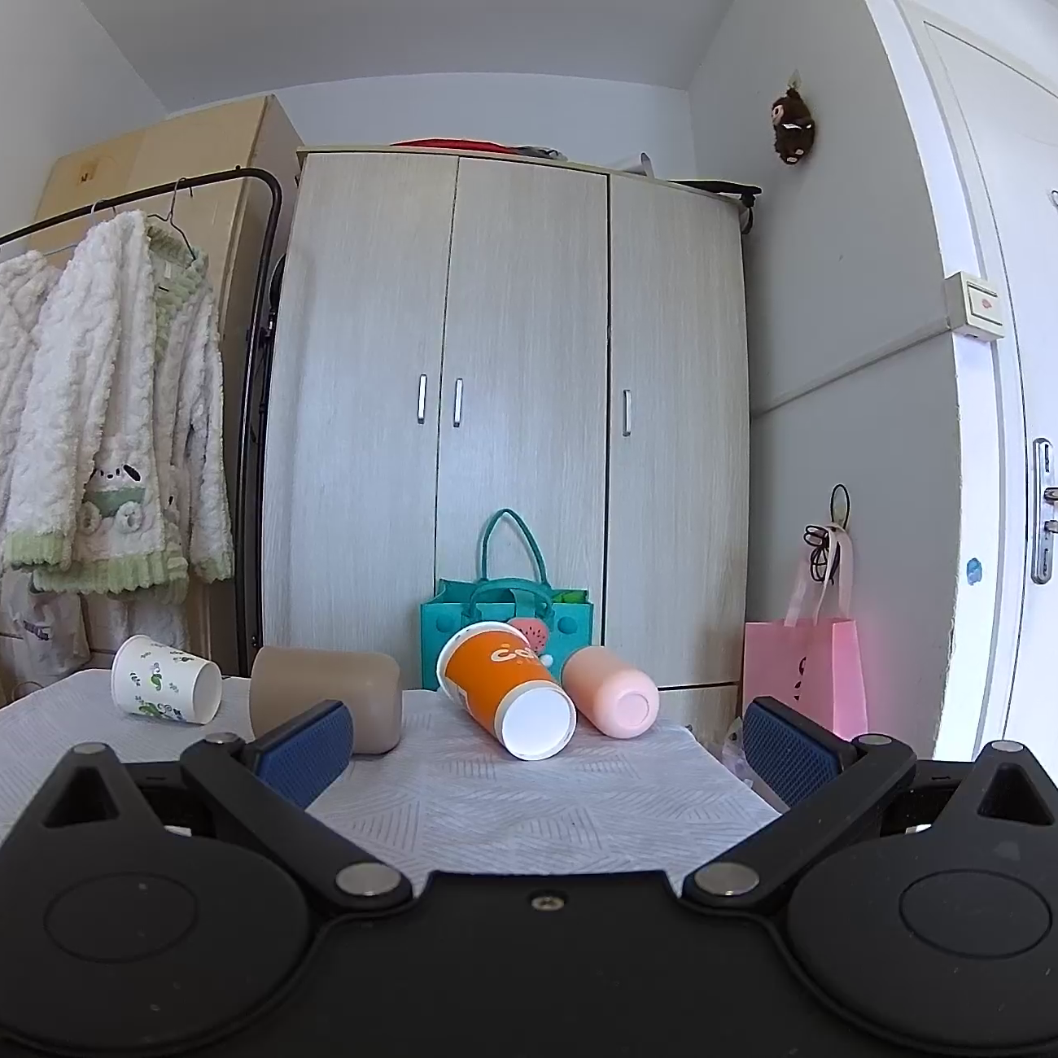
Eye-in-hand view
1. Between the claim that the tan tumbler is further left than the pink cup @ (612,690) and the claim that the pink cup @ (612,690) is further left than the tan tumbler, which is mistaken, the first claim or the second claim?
The second claim.
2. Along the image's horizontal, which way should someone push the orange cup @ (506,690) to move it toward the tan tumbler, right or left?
Left.
